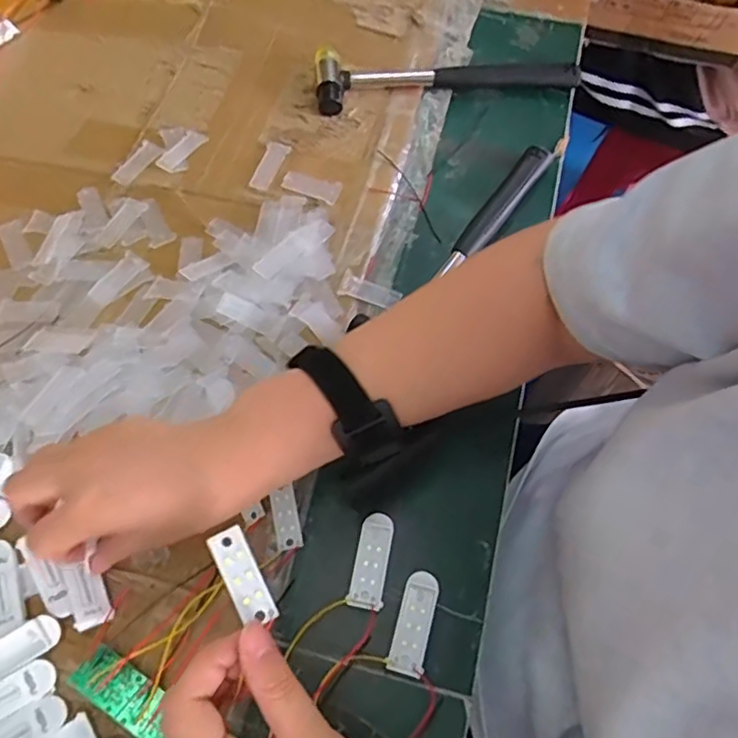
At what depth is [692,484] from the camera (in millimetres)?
241

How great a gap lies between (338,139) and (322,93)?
45 millimetres

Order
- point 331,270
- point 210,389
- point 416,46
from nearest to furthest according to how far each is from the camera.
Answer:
point 210,389, point 331,270, point 416,46

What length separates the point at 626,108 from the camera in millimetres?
853

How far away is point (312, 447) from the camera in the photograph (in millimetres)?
341

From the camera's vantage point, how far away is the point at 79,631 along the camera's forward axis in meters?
0.368

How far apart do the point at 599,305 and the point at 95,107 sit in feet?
1.635

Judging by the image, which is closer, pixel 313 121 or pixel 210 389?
pixel 210 389

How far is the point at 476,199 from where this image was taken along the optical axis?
52.6cm

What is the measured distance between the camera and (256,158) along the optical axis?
1.743 feet

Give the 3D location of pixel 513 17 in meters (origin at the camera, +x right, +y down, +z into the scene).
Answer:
(0.143, -0.348, 0.616)

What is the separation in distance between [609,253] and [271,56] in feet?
1.371

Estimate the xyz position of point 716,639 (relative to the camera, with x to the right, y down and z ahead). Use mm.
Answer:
(120, 94, 215)

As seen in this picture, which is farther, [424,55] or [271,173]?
[424,55]

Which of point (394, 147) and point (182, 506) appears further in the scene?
point (394, 147)

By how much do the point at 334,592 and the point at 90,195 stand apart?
37.9cm

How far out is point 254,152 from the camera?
0.535 m

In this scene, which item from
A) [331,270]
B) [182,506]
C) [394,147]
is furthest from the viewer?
[394,147]

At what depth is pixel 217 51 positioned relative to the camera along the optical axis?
58.6 centimetres

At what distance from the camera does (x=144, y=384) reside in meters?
0.432

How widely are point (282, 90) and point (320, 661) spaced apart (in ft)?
1.555

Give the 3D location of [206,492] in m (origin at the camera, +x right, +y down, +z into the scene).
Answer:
(-0.087, 0.066, 0.331)

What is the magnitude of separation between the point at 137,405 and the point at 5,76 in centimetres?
38.9
